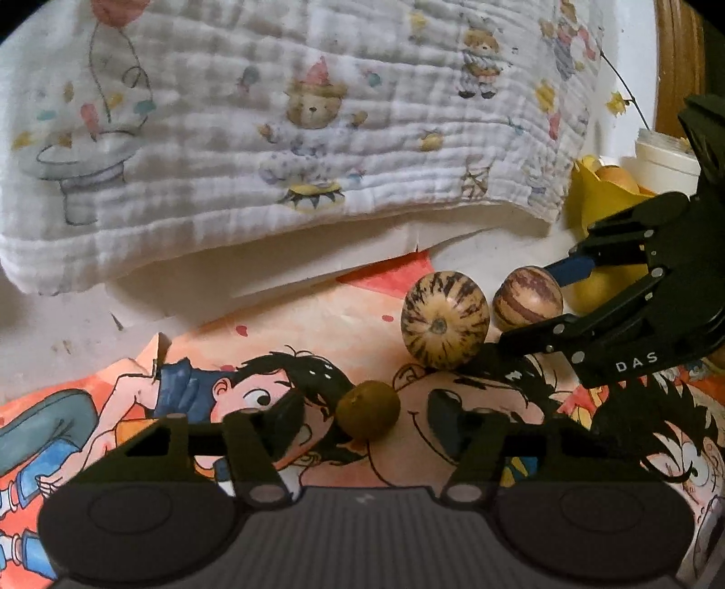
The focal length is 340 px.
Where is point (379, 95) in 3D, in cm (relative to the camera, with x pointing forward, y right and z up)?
(14.6, 0.7, 11.2)

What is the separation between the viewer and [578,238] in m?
0.348

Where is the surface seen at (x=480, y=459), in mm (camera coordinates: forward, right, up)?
(71, 27, -35)

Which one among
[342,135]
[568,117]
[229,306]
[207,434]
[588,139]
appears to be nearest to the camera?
[207,434]

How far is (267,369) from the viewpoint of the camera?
18.3 centimetres

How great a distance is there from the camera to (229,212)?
0.396 ft

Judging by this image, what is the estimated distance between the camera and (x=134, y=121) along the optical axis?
7.5 cm

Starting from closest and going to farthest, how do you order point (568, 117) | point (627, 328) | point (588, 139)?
point (627, 328) < point (568, 117) < point (588, 139)

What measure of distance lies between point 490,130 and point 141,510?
256mm

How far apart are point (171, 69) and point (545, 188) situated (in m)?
0.284

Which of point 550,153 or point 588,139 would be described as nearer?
point 550,153

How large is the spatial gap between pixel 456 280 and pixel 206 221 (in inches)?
4.76

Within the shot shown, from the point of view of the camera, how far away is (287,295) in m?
0.213

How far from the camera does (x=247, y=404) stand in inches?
6.44

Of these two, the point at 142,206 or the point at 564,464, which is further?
the point at 142,206

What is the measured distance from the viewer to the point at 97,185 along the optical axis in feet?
0.239

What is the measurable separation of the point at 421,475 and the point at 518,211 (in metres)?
0.261

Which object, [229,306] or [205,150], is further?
[229,306]

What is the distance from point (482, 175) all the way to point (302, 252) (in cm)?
13.6

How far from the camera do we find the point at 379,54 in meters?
0.132

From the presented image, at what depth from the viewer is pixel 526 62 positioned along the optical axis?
0.571 ft

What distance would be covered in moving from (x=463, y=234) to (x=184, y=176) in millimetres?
230

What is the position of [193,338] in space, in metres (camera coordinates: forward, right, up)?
(0.187, -0.106, -0.015)
